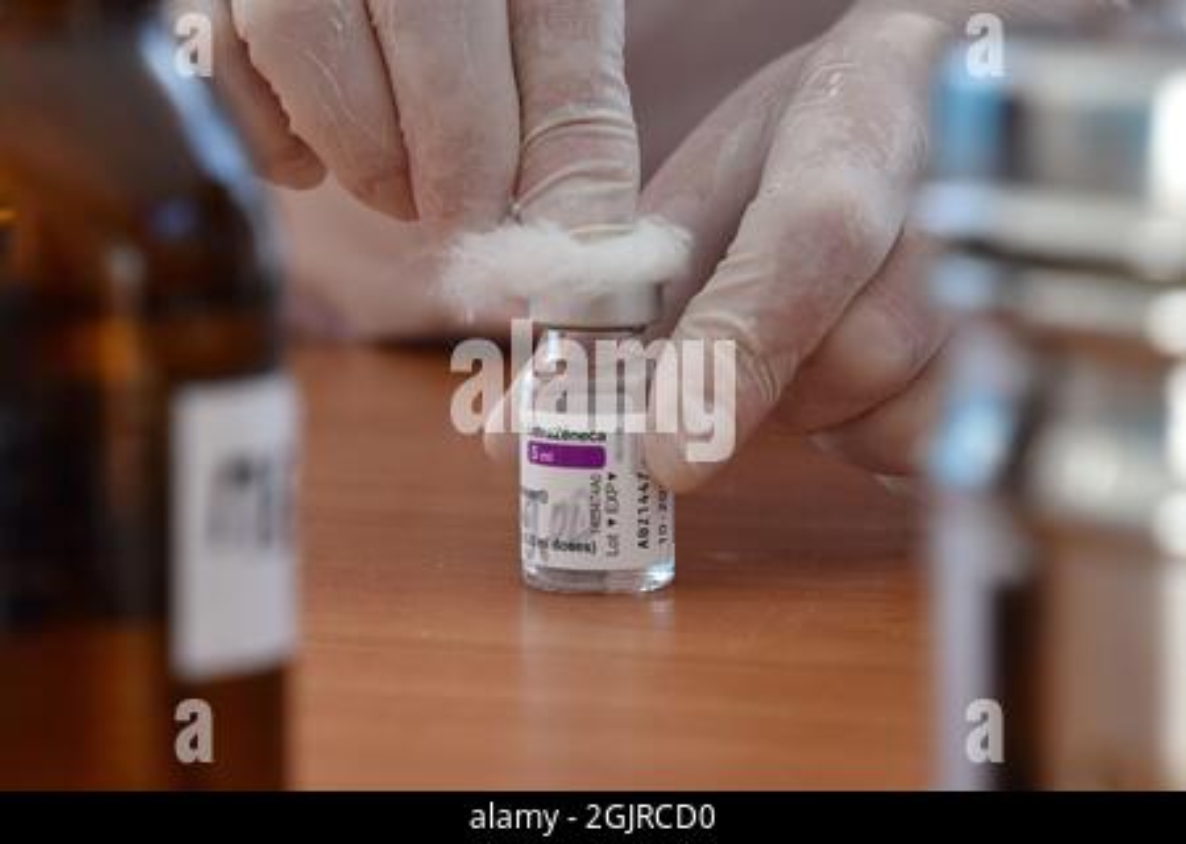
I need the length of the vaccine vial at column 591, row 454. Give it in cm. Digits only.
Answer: 4.3
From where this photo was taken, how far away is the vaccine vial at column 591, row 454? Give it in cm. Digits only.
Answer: 51.3
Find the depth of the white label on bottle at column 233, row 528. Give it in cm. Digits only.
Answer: 36.5
